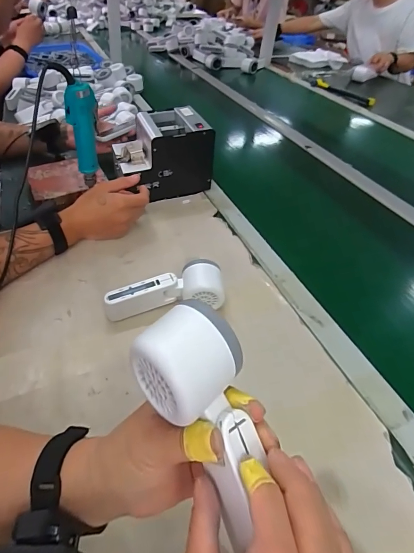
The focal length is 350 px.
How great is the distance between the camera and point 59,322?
494 mm

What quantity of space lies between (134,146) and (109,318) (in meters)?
0.345

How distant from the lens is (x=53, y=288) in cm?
52.7

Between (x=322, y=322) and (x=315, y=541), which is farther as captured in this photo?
(x=322, y=322)

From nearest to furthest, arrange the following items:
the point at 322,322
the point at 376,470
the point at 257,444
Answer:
the point at 257,444 → the point at 376,470 → the point at 322,322

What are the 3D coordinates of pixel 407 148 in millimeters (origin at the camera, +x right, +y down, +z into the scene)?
(558, -379, 1013)

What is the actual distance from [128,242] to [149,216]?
75 mm

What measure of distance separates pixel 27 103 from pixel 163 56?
855 millimetres

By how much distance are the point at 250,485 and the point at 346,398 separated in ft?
0.940

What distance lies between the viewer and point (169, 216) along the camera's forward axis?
669mm

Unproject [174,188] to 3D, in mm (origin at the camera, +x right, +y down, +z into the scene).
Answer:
(-69, -183, 678)

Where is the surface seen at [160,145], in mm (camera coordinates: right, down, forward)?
(-87, -242, 590)

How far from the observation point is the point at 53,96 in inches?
34.72

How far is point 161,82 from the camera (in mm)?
1593

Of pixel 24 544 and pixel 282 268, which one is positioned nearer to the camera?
pixel 24 544

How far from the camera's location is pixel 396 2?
1.333m

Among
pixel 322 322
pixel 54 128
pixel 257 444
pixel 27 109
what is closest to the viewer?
pixel 257 444

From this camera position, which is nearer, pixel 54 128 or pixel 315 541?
pixel 315 541

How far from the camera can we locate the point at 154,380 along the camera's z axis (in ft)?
0.789

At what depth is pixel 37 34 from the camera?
3.328 feet

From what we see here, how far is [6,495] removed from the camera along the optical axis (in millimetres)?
305

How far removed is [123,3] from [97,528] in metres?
2.284

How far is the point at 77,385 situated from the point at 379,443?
0.330 m
